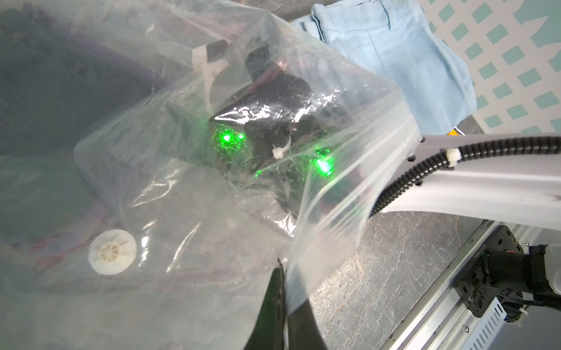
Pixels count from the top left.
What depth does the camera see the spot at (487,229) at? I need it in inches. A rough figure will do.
Relative to the camera, the spot at (487,229) sits at a depth of 17 in.
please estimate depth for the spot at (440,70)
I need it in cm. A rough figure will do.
Measured from the camera, the spot at (440,70) is 35 cm away.
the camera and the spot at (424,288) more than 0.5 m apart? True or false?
False
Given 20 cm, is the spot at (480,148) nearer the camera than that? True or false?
True
